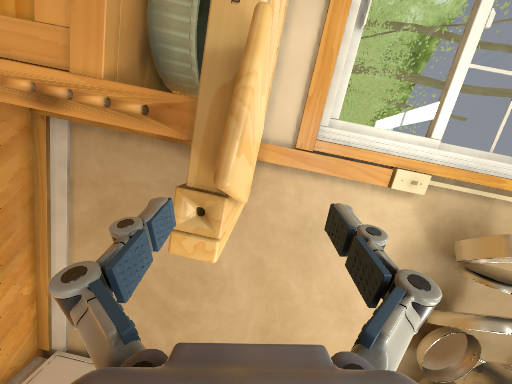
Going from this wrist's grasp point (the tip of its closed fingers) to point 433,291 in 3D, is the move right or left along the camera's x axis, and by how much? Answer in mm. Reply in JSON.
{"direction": "right", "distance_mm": 70}

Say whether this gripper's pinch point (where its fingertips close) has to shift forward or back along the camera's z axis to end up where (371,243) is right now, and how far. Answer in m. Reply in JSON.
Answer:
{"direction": "back", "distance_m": 0.040}

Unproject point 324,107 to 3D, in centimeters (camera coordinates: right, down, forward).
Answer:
(24.2, -29.8, 70.0)

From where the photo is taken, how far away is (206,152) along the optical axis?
0.264 metres

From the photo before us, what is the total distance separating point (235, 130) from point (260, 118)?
0.147m

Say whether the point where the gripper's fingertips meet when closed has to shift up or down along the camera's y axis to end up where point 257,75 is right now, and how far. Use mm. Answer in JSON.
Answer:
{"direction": "up", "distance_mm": 120}

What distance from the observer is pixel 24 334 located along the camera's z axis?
91.0 centimetres

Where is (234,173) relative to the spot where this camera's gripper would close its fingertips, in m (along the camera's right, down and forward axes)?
(-0.015, -0.031, 0.029)

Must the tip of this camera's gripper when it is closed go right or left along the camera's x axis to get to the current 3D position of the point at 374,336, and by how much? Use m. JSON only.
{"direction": "right", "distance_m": 0.039}

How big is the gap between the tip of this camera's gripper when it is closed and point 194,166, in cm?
16.0

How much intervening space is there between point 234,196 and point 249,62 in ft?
0.450

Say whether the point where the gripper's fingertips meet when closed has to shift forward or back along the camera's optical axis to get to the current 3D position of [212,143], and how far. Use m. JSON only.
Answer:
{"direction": "forward", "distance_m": 0.122}

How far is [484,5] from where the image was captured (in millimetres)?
645

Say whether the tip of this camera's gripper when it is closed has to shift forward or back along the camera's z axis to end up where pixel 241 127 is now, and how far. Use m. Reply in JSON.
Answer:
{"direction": "forward", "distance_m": 0.030}

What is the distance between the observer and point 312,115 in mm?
692

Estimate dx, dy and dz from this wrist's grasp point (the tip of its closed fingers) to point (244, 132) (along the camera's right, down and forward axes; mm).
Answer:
(-7, -67, 34)

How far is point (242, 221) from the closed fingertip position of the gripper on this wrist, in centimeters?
67.8

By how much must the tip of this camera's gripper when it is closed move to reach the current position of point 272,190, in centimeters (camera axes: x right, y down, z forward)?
(6.7, -2.1, 63.5)

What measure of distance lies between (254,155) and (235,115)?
16.9 centimetres

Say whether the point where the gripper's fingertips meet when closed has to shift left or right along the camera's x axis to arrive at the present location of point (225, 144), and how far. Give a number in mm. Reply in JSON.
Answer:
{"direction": "left", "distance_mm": 23}
